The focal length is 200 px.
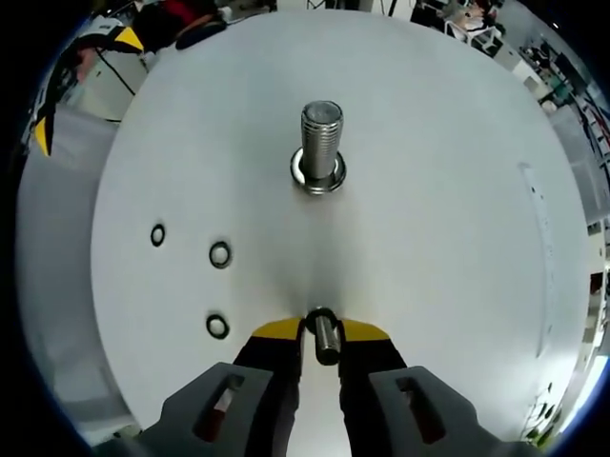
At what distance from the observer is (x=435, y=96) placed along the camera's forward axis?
0.169m

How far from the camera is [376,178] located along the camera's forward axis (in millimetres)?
144

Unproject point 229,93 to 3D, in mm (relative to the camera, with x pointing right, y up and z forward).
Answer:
(-88, 148, 164)

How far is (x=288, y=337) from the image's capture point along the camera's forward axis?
8.2cm

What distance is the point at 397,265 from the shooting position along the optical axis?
5.18 inches

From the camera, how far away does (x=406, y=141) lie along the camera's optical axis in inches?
5.98

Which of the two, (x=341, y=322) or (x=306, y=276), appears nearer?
(x=341, y=322)

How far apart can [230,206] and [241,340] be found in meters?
0.097

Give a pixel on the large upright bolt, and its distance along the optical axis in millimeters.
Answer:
(322, 144), 91 millimeters

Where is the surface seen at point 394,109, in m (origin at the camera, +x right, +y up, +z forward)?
(0.080, 0.122, 0.160)

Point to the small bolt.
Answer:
(324,340)

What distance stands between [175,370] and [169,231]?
12.0 centimetres

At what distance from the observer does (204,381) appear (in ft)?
0.155

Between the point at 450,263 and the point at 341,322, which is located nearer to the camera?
the point at 341,322

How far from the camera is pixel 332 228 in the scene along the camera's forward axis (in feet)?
0.447

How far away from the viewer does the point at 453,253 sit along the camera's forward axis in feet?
0.436

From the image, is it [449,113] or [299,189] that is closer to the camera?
[299,189]

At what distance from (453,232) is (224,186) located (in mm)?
185

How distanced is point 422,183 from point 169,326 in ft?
0.776
